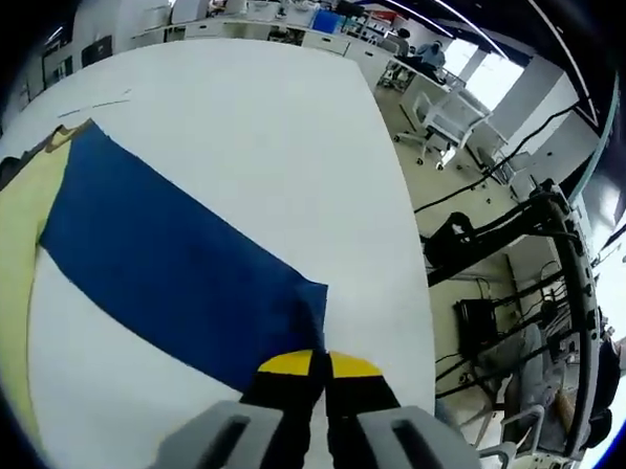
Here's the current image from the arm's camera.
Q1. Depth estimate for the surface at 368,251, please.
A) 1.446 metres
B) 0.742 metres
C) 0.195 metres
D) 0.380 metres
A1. C) 0.195 metres

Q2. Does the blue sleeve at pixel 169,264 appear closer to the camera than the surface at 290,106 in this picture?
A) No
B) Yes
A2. B) Yes

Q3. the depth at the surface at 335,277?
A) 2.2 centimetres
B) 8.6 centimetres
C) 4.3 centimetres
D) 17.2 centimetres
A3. D) 17.2 centimetres

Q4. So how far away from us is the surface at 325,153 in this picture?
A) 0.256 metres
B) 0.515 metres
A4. A) 0.256 metres

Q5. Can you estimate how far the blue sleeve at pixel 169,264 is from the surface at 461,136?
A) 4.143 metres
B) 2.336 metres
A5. B) 2.336 metres

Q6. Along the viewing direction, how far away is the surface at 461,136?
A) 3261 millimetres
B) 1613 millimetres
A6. B) 1613 millimetres

